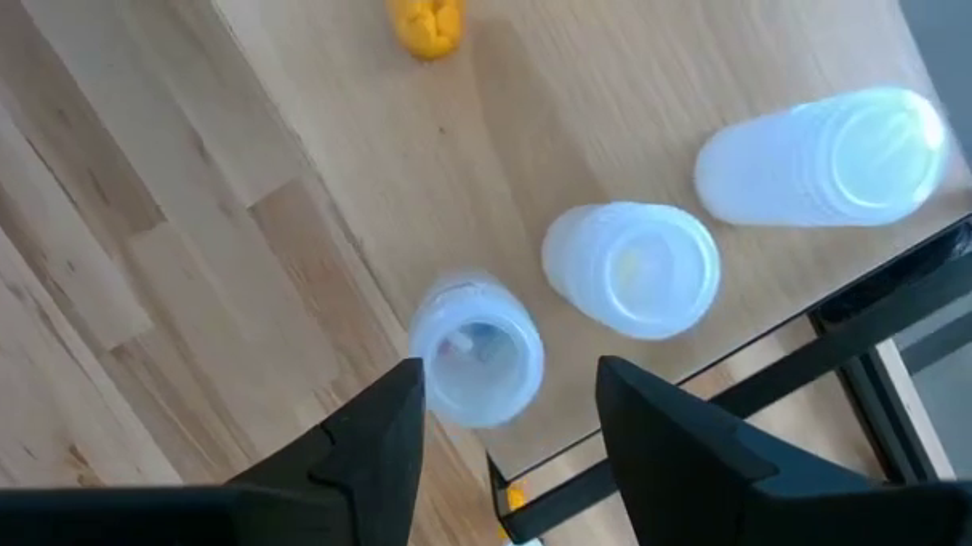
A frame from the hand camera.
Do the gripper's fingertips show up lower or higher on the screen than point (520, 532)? Higher.
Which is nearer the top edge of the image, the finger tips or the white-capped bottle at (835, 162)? The white-capped bottle at (835, 162).
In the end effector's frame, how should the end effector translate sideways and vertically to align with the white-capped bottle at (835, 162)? 7.4 centimetres right and 4.1 centimetres up.
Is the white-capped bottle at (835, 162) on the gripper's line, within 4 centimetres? No.
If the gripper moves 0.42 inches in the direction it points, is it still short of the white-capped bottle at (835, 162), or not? Yes.
